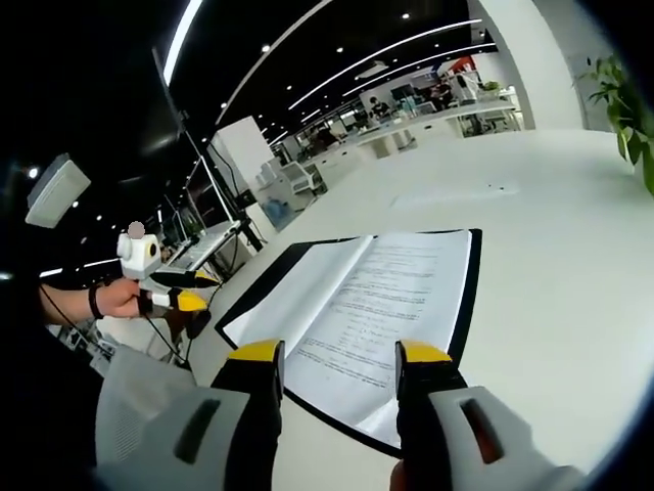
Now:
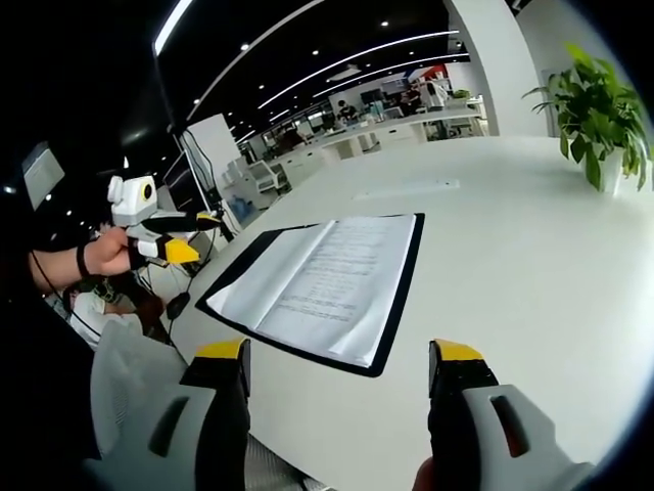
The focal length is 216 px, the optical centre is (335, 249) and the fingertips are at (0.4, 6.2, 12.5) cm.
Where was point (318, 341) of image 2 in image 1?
[346, 410]
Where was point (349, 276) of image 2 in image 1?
[390, 321]
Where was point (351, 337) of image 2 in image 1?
[387, 409]
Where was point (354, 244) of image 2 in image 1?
[396, 273]
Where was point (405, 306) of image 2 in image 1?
[463, 354]
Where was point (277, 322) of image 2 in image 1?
[299, 374]
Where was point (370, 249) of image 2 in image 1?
[417, 280]
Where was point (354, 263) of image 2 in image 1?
[396, 300]
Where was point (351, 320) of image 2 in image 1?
[388, 386]
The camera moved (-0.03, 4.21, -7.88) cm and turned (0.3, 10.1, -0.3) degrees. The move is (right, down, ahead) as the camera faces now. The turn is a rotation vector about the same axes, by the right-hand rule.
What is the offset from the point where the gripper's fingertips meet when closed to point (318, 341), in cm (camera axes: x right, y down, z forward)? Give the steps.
In image 1: (346, 410)
Lens distortion: too large to triangulate
Depth ≈ 24.0 cm
Right of the camera ≈ -2.1 cm
Down from the camera ≈ 10.8 cm
Offset = (right, down, depth) - fingertips = (-2.1, 10.8, 24.0) - (0.4, 6.2, 12.5) = (-2.5, 4.6, 11.5) cm
If I closed now, would that point be between the fingertips? no
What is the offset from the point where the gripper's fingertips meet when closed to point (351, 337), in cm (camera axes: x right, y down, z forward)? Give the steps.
In image 1: (387, 409)
Lens distortion: too large to triangulate
Depth ≈ 22.6 cm
Right of the camera ≈ 1.7 cm
Down from the camera ≈ 9.7 cm
Offset = (right, down, depth) - fingertips = (1.7, 9.7, 22.6) - (0.4, 6.2, 12.5) = (1.3, 3.5, 10.1) cm
If I closed now, would that point be between the fingertips? no
